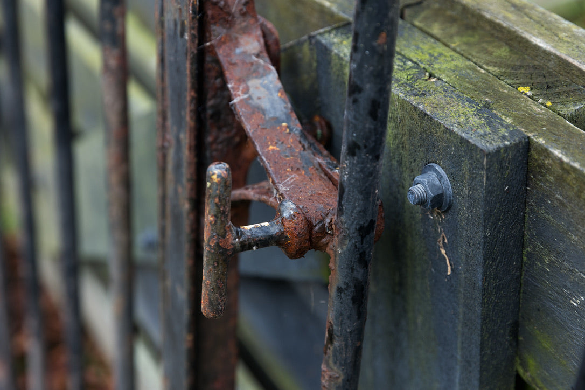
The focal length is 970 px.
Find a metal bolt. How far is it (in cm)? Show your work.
Position in the image: (431, 189)
Endpoints: (427, 164), (434, 208)
Size in pixels = √((434 - 427)² + (208 - 164)²) = 45 px
Actual size ≈ 3.0 cm
Distance = focal length · actual size / size in pixels = 970 · 3.0 / 45 = 64.7 cm
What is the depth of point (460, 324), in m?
0.687
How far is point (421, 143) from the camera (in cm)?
67.1
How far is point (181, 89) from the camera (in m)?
0.754
